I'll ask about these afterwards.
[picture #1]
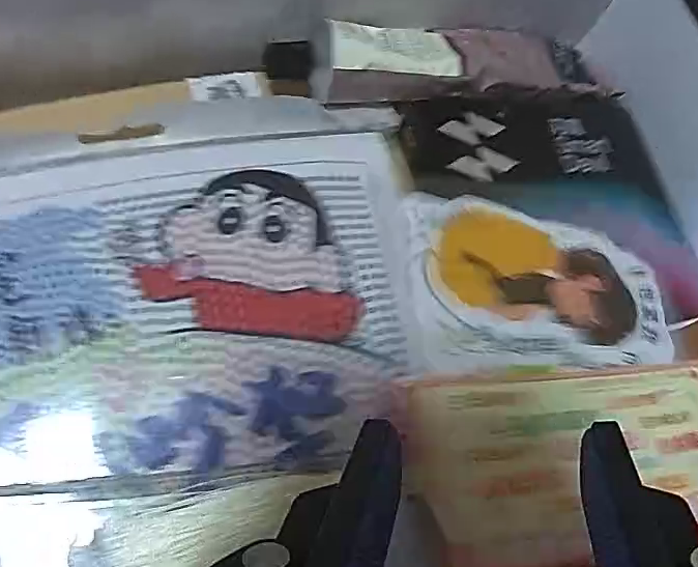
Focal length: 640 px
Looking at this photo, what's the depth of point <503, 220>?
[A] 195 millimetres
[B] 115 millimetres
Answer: [A]
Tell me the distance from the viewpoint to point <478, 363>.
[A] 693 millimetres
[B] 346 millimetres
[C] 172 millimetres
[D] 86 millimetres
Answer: [C]
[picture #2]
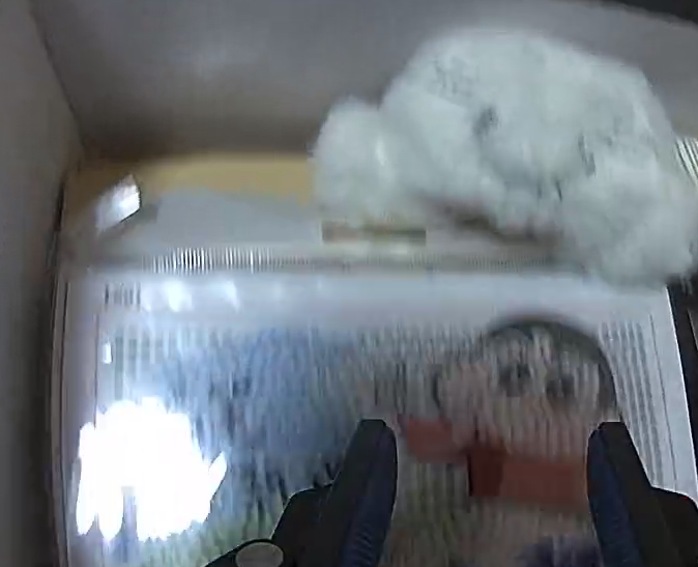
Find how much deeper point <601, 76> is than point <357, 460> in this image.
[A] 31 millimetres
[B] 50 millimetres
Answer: [A]
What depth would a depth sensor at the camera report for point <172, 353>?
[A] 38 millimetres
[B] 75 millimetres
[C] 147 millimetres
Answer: [C]
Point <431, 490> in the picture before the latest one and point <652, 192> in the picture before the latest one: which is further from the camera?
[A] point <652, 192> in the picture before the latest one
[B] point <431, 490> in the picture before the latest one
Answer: [A]
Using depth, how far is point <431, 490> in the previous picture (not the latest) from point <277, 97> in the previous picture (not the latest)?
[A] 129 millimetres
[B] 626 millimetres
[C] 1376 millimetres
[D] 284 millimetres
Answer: [A]
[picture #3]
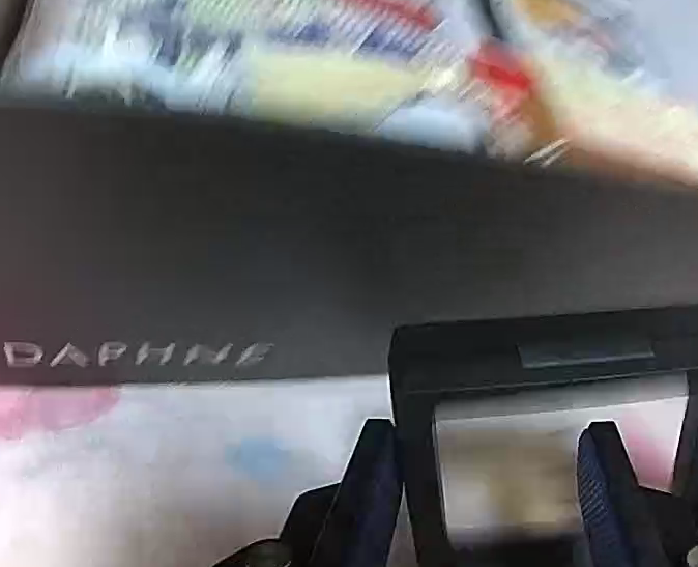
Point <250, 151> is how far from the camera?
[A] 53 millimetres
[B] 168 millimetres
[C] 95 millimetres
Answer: [C]
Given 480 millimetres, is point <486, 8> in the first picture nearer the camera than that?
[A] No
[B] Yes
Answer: [B]
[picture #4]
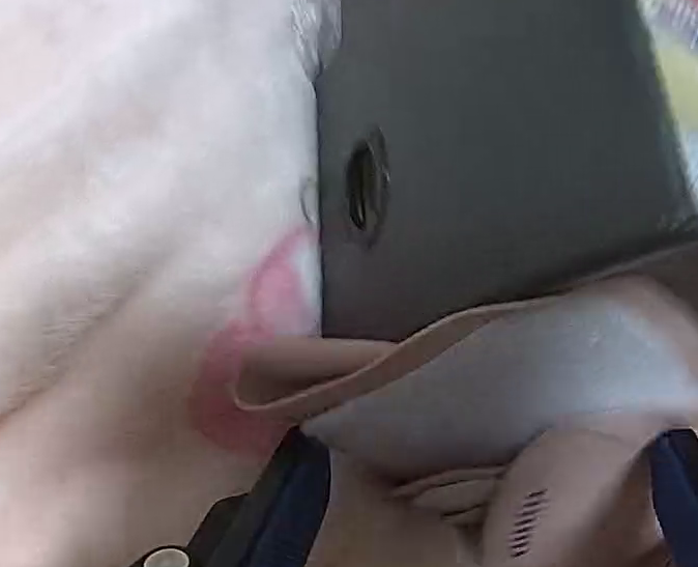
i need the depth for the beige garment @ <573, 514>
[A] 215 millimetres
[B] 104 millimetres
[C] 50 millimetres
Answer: [B]
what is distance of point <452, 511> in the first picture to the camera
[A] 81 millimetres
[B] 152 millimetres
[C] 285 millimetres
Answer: [B]
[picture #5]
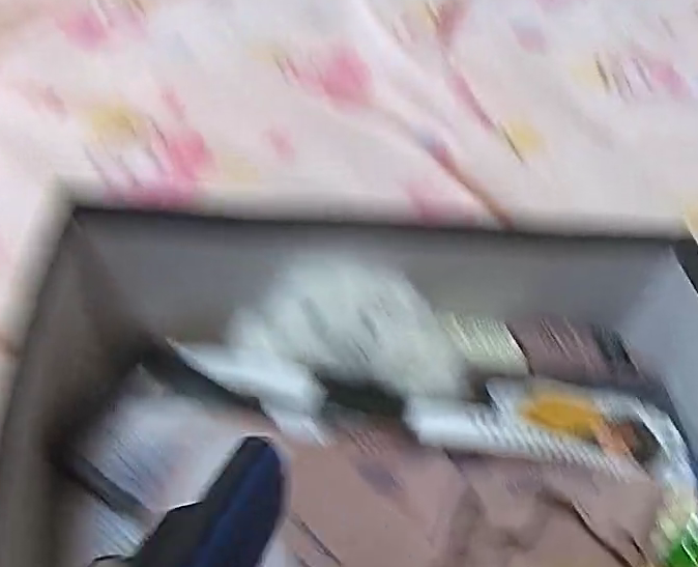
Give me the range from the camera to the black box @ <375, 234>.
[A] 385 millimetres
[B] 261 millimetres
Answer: [B]
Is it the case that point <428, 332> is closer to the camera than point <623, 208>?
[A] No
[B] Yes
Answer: [B]
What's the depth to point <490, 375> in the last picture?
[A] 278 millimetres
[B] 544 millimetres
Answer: [A]
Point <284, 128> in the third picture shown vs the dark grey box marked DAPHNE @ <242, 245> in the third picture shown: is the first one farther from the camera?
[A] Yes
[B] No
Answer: [B]
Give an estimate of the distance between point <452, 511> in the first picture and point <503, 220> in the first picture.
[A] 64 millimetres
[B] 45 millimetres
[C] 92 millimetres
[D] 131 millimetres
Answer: [C]
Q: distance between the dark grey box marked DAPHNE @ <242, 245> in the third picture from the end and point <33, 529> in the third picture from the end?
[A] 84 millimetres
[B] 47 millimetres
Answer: [A]
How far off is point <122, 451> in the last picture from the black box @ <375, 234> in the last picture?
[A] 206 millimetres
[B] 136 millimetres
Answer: [B]
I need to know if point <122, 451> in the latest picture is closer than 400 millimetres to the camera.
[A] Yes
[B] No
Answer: [A]
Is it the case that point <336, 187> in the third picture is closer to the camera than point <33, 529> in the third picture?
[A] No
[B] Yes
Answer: [B]
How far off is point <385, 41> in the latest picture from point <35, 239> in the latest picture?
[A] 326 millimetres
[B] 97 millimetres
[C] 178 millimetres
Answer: [A]
